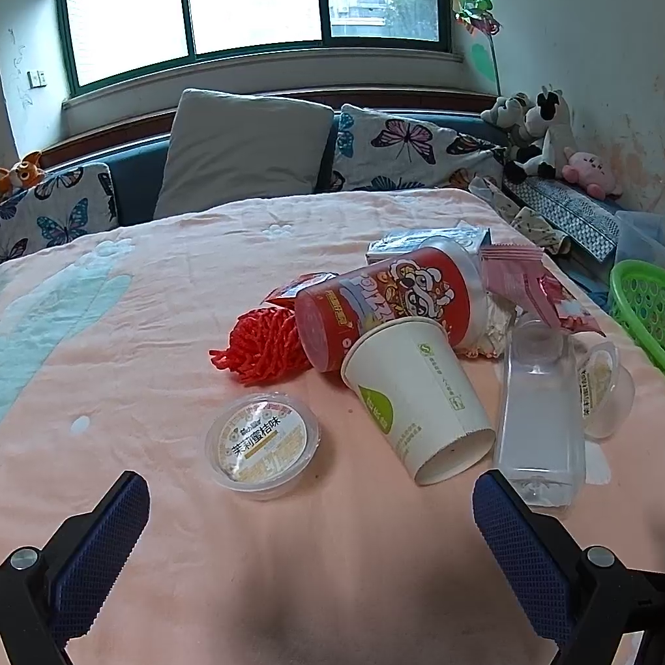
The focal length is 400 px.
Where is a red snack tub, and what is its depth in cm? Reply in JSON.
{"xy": [437, 281], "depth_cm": 25.0}
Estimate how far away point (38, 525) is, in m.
0.210
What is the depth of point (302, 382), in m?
0.297
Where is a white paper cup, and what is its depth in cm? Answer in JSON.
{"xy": [404, 372], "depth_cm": 21.8}
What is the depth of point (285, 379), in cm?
30.0
